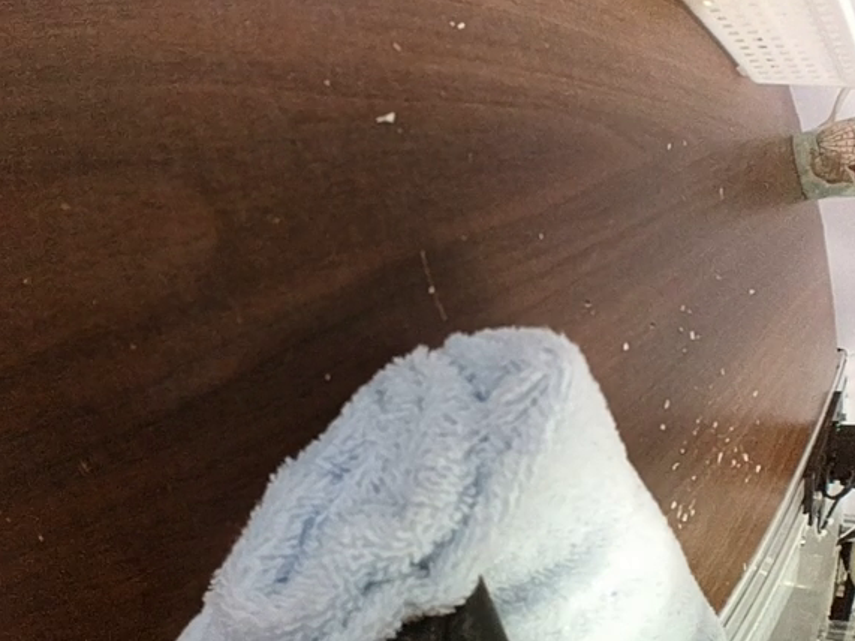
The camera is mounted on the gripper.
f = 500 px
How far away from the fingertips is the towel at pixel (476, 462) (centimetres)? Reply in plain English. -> Measured at the fingertips, my distance to the towel at pixel (476, 462) is 3.5 cm.
